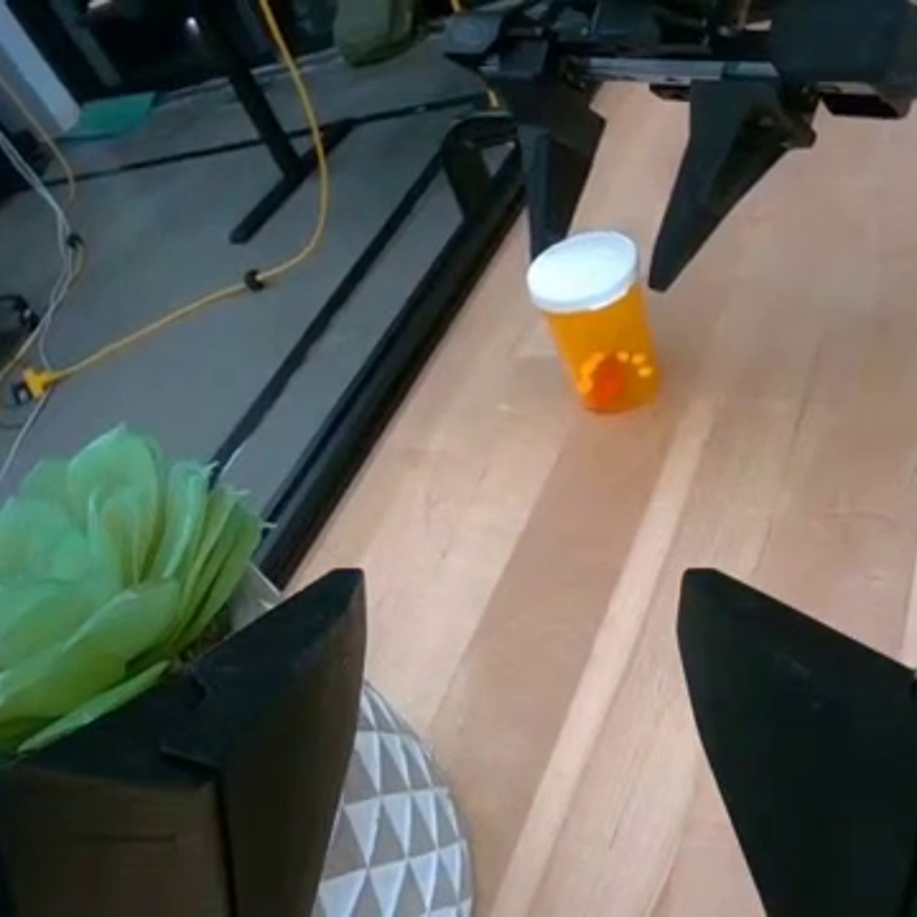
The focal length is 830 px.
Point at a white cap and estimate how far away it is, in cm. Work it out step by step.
Pixel: (584, 271)
Opposite edges: (528, 272), (635, 272)
Size in the image = 635 - 528 = 107 px
Physical size: about 4.4 cm
Distance from the camera = focal length * physical size / size in the image = 830 * 4.4 / 107 = 34.1 cm
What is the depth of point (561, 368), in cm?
39.8
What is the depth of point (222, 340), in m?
2.624
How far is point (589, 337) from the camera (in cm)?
33.8
